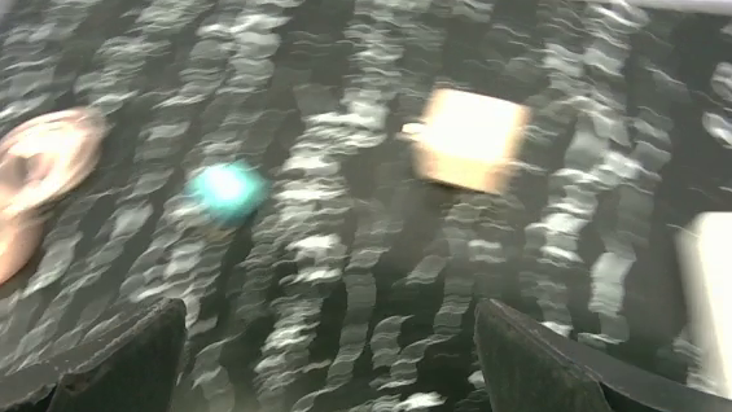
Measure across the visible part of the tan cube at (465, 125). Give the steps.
Real size ≈ 7.3 cm
Edge pixels: (451, 185), (473, 93)
Apparent size = √((473 − 451)² + (185 − 93)²) = 95 px
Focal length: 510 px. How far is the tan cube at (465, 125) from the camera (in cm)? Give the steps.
Depth = focal length × real size ÷ apparent size = 510 × 7.3 ÷ 95 = 39.2 cm
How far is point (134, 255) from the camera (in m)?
0.45
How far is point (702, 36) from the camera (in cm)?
44.0
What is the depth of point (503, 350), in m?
0.12
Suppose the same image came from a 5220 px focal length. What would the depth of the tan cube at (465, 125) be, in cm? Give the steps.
Depth = focal length × real size ÷ apparent size = 5220 × 7.3 ÷ 95 = 401.1 cm
